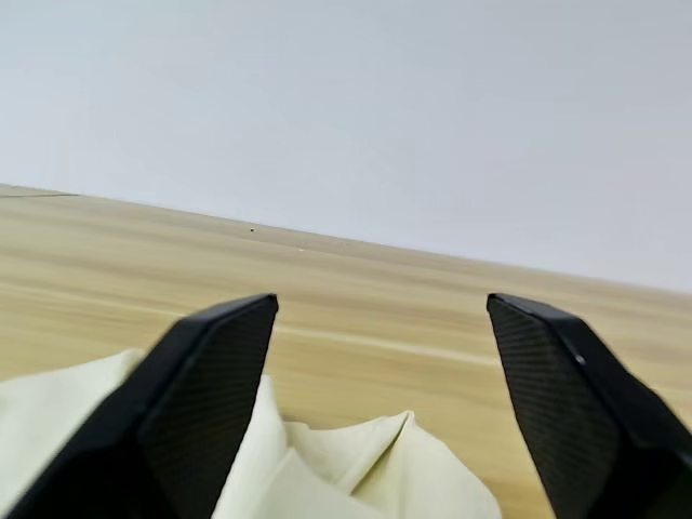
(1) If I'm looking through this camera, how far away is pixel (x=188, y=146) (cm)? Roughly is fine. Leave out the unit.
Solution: 52
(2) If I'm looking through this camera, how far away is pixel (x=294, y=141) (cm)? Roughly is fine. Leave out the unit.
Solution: 51
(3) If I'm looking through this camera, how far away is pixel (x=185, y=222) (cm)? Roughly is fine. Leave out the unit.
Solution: 55
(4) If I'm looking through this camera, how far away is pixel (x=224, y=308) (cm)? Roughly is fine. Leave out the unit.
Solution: 8
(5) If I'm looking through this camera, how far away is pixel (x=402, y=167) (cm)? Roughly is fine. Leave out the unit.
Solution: 52
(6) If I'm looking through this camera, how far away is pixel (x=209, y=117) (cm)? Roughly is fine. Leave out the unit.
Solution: 51
